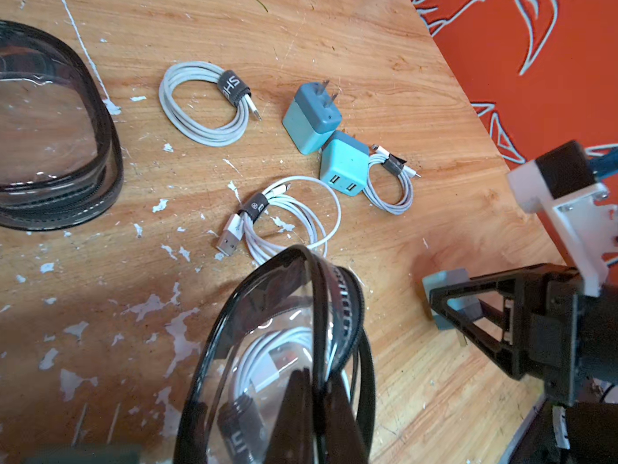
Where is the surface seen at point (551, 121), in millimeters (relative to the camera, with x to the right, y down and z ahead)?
(427, -181, 495)

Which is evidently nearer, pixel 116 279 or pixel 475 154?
pixel 116 279

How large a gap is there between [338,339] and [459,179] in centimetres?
37.9

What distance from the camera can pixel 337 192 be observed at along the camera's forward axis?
28.3 cm

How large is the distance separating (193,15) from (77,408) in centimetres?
30.0

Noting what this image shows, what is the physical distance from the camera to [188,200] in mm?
213

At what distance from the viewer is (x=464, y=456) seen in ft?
0.787

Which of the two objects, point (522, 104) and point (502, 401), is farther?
point (522, 104)

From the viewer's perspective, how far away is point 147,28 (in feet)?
0.821

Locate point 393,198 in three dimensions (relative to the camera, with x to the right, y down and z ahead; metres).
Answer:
(0.092, -0.035, 0.316)

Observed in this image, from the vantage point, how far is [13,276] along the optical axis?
0.515 ft

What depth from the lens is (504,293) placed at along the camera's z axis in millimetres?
219

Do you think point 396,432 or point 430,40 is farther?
point 430,40

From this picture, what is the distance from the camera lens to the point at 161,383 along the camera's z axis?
16.8 centimetres

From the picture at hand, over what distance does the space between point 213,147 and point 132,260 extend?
100 mm

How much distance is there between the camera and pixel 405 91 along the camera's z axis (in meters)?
0.417

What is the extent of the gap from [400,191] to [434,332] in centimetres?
14.1
